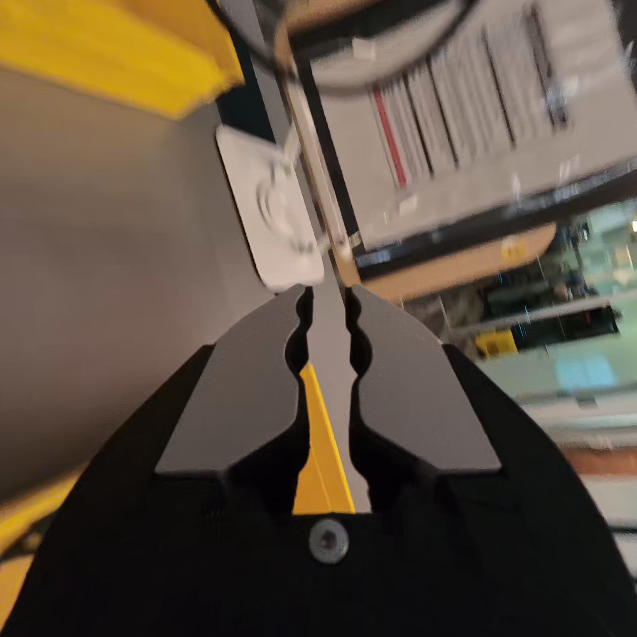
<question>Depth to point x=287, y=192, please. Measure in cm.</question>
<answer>Point x=287, y=192 sits about 53.7 cm away.</answer>
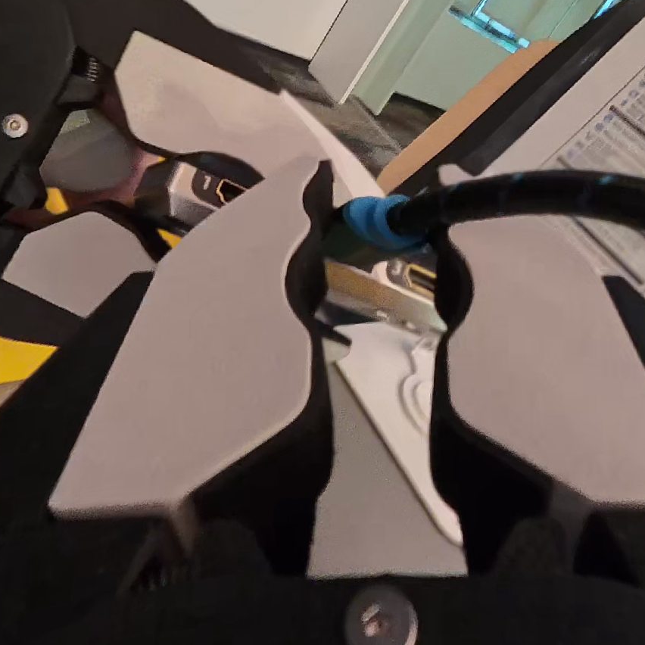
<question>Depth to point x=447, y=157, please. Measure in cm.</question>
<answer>Point x=447, y=157 sits about 51.0 cm away.</answer>
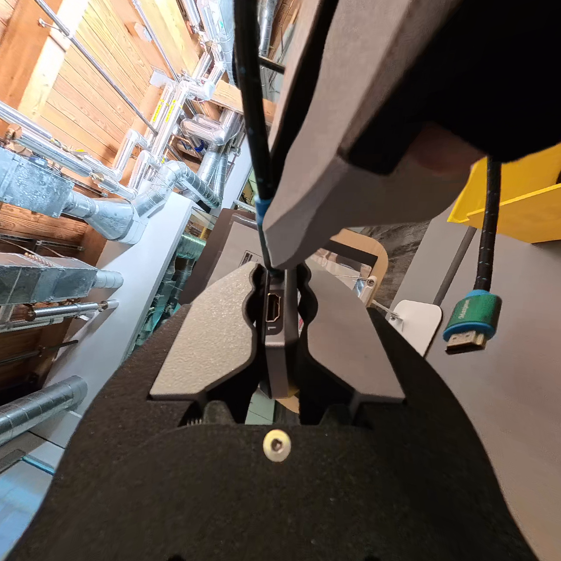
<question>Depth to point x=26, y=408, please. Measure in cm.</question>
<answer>Point x=26, y=408 sits about 222.8 cm away.</answer>
